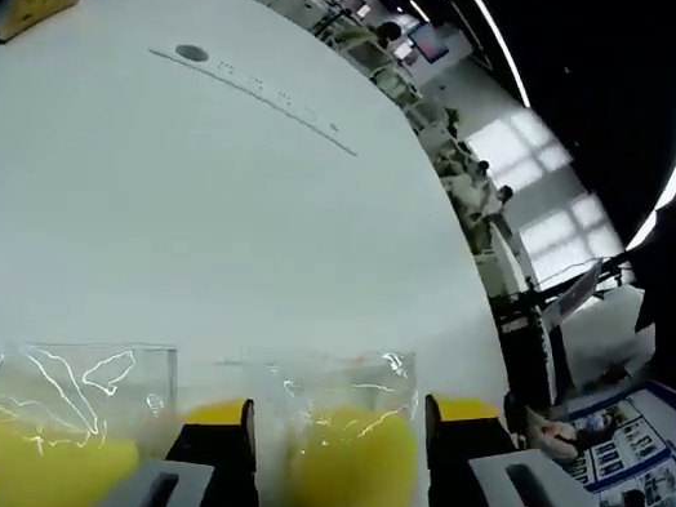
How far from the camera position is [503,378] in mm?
469

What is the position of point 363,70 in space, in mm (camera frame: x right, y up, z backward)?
(236, 1789, -2218)

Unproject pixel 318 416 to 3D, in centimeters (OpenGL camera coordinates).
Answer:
(-1.2, -9.3, -13.6)

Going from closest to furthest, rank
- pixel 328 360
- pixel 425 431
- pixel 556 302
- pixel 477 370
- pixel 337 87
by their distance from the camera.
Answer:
pixel 328 360
pixel 425 431
pixel 477 370
pixel 337 87
pixel 556 302

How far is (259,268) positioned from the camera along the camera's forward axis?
164mm

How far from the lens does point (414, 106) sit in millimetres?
3191

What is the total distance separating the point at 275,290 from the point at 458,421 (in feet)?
0.41

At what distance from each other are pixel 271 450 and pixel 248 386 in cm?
3.7

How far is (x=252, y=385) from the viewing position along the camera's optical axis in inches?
4.90

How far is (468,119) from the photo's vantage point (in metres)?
4.70

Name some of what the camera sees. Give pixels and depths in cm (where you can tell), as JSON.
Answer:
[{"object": "square block", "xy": [26, 470]}, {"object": "white table", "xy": [181, 222], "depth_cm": 13.7}, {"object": "round block", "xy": [351, 470]}]

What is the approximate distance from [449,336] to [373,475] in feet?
0.85

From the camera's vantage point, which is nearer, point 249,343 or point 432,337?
point 249,343

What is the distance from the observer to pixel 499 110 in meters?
4.28

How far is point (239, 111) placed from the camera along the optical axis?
0.22 m

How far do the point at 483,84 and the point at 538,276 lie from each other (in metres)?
4.20

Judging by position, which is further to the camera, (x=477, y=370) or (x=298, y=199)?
(x=477, y=370)

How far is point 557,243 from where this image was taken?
3440 mm
